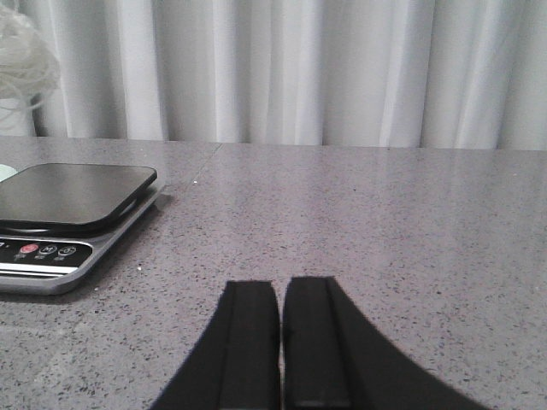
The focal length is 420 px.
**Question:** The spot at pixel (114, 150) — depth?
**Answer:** Approximately 66.5 cm.

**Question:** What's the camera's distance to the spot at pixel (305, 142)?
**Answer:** I'd say 71.9 cm.

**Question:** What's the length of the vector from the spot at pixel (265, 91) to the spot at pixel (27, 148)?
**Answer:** About 38.9 cm, straight-line.

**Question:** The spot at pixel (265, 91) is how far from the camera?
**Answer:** Its depth is about 71.2 cm.

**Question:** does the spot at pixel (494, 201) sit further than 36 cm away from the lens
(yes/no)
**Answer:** yes

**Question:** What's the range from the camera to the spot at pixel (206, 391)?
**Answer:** Close to 6.4 cm.

